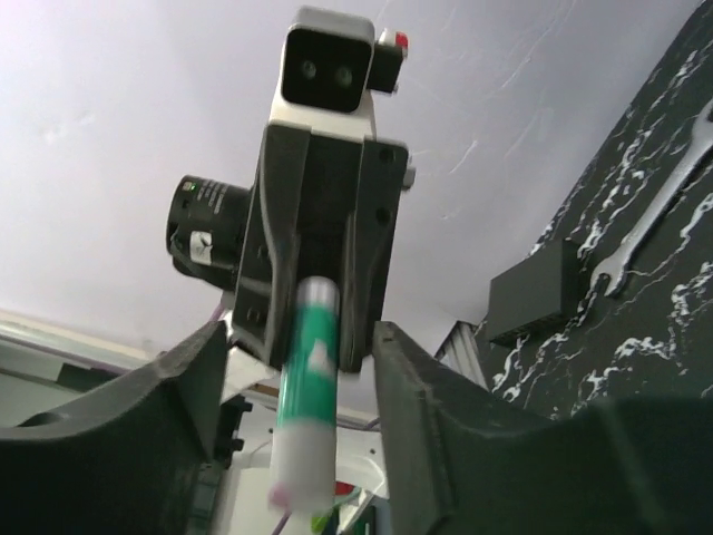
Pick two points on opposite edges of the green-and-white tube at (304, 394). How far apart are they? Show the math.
True size ≈ 1.7 cm
Edges: (280, 393), (335, 396)
Size in the image = sqrt((335 - 280)^2 + (396 - 393)^2) = 55 px
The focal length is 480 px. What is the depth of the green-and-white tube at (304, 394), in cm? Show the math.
Depth = focal length * true size / size in the image = 480 * 1.7 / 55 = 14.8 cm
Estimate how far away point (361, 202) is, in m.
0.215
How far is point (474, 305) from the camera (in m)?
0.824
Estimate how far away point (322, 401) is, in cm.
14.6
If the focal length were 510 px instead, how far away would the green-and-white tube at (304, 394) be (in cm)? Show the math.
Depth = focal length * true size / size in the image = 510 * 1.7 / 55 = 15.8 cm
